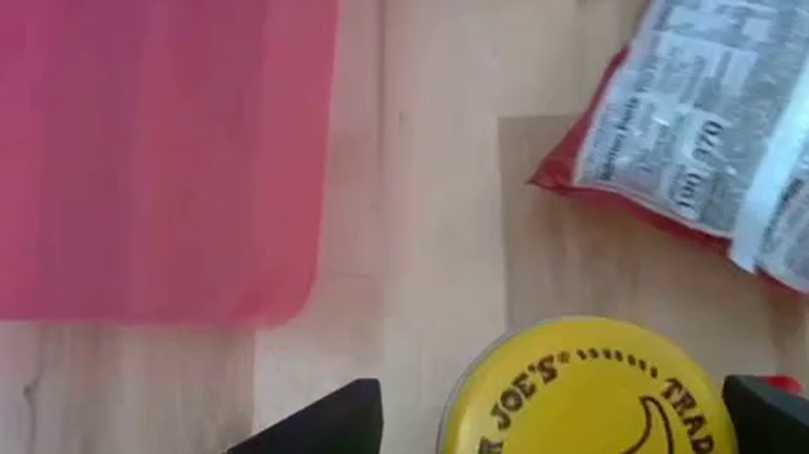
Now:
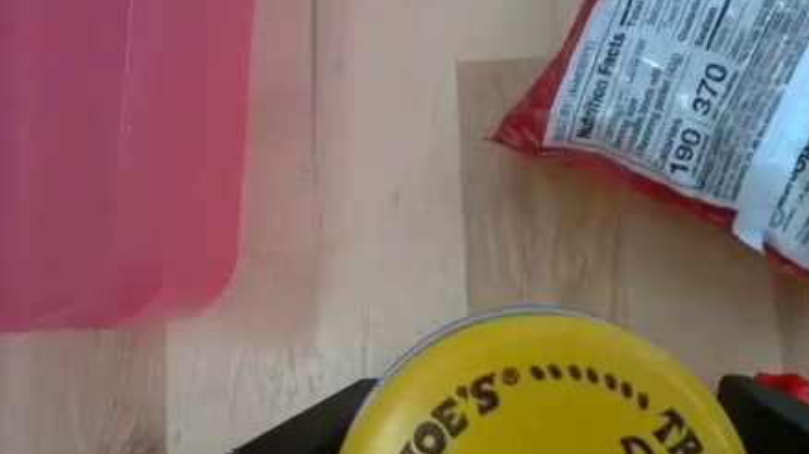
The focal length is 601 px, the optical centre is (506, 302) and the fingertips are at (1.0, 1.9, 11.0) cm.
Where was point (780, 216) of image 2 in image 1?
[769, 244]
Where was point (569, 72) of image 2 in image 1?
[594, 128]
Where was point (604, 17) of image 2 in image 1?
[622, 84]
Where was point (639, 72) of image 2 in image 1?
[651, 128]
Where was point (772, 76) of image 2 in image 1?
[759, 131]
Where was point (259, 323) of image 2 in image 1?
[332, 332]
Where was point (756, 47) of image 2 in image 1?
[744, 108]
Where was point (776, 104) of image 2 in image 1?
[762, 153]
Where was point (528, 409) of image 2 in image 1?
[577, 379]
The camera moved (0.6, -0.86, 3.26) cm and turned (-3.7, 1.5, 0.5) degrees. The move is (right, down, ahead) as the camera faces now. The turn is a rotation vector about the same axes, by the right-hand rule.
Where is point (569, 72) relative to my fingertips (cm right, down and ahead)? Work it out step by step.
In image 1: (594, 128)
Lens distortion: small
Without the rotation = (594, 128) rotated by (3.7, -1.5, -0.5) degrees = (578, 85)
Parallax in y = 85 - 72 = 13 px
Pixels from centre = 85 - 302 = -217 px
Depth = (focal length × move down - pixels from centre × move ahead) / parallax = (601 × (-0.86) - (-217) × 3.26) / 13 = (-516.86 - (-707.42)) / 13 = 190.56 / 13 = 14.7 cm
Right of the camera = (x - centre x) × depth / focal length = (569 - 506) × 14.7 / 601 = 1.5 cm
Down from the camera = (y - centre y) × depth / focal length = (72 - 302) × 14.7 / 601 = -5.6 cm
Offset = (right, down, depth) - fingertips = (1.5, -5.6, 14.7) - (1.0, 1.9, 11.0) = (0.5, -7.5, 3.7) cm
Would closing now pinch that exact spot? no
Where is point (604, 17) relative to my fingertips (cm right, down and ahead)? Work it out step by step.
In image 1: (622, 84)
Lens distortion: small
Without the rotation = (622, 84) rotated by (3.7, -1.5, -0.5) degrees = (606, 39)
Parallax in y = 39 - 17 = 22 px
Pixels from centre = 39 - 302 = -263 px
Depth = (focal length × move down - pixels from centre × move ahead) / parallax = (601 × (-0.86) - (-263) × 3.26) / 22 = (-516.86 - (-857.38)) / 22 = 340.52 / 22 = 15.5 cm
Right of the camera = (x - centre x) × depth / focal length = (604 - 506) × 15.5 / 601 = 2.5 cm
Down from the camera = (y - centre y) × depth / focal length = (17 - 302) × 15.5 / 601 = -7.4 cm
Offset = (right, down, depth) - fingertips = (2.5, -7.4, 15.5) - (1.0, 1.9, 11.0) = (1.5, -9.3, 4.5) cm
Would closing now pinch that exact spot? no
